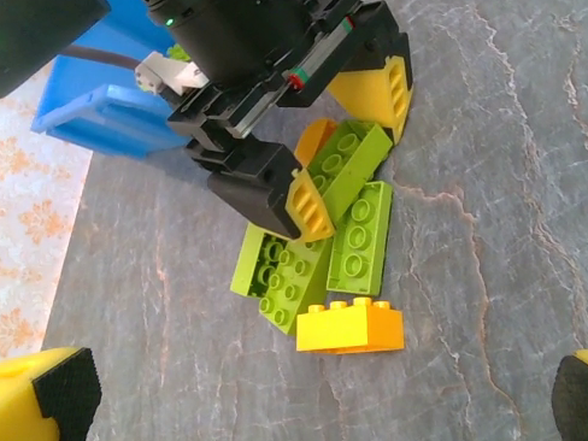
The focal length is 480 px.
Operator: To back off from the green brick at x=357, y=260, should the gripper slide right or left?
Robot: left
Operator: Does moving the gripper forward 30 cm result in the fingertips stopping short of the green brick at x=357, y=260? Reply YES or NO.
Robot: NO
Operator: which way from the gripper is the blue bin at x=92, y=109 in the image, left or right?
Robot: left
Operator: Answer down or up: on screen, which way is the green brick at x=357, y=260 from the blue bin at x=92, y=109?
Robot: down
